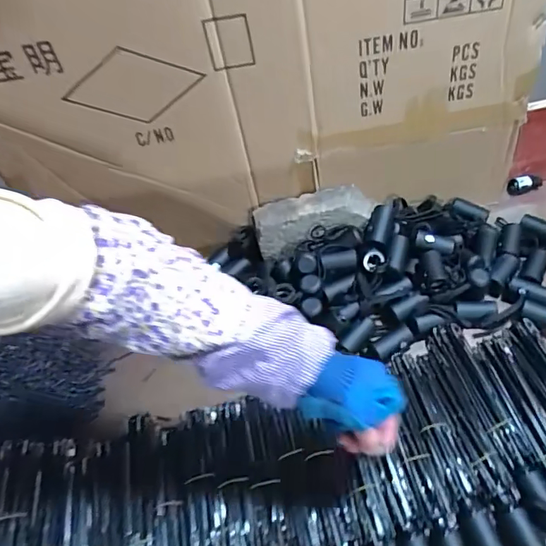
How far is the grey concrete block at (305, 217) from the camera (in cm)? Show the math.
Edges: (258, 245), (374, 201)
Actual span: about 19.4 cm
Apparent span = sqrt((374 - 258)^2 + (245 - 201)^2) = 124 px
Focal length: about 470 px
Distance from the camera = focal length * actual span / apparent span = 470 * 19.4 / 124 = 73.5 cm
